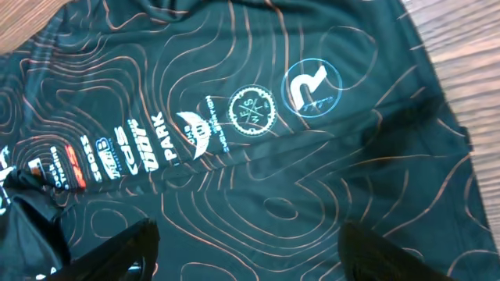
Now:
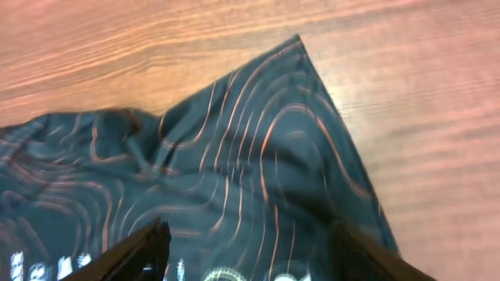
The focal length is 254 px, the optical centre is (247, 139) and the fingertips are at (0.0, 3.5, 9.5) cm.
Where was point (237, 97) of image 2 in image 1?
out of view
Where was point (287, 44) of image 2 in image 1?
out of view
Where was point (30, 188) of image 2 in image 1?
[74, 80]
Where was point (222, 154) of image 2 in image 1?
out of view
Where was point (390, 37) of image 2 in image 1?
out of view
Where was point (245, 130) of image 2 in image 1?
out of view
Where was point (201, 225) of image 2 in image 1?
[217, 57]
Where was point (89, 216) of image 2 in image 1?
[125, 87]
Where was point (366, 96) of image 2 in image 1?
out of view
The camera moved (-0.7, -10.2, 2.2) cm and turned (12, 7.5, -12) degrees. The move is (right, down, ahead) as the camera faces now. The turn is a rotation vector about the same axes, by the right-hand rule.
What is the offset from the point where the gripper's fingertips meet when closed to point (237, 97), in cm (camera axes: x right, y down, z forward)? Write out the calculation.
In image 1: out of view, so can't triangulate
Depth by eye: about 20.7 cm
Right of the camera = (x - centre x) * depth / focal length = (237 - 247) * 20.7 / 254 = -0.8 cm
Down from the camera = (y - centre y) * depth / focal length = (97 - 139) * 20.7 / 254 = -3.4 cm
From the fingertips = (right, down, depth) - fingertips = (-0.8, -3.4, 20.7) - (0.0, 3.5, 9.5) = (-0.8, -6.9, 11.2) cm
Between the fingers? no
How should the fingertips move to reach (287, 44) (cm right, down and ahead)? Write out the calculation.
In image 1: out of view, so can't triangulate
Depth by eye: about 20.1 cm
Right of the camera = (x - centre x) * depth / focal length = (287 - 247) * 20.1 / 254 = 3.2 cm
Down from the camera = (y - centre y) * depth / focal length = (44 - 139) * 20.1 / 254 = -7.5 cm
From the fingertips = (right, down, depth) - fingertips = (3.2, -7.5, 20.1) - (0.0, 3.5, 9.5) = (3.2, -11.0, 10.6) cm
Between the fingers? no
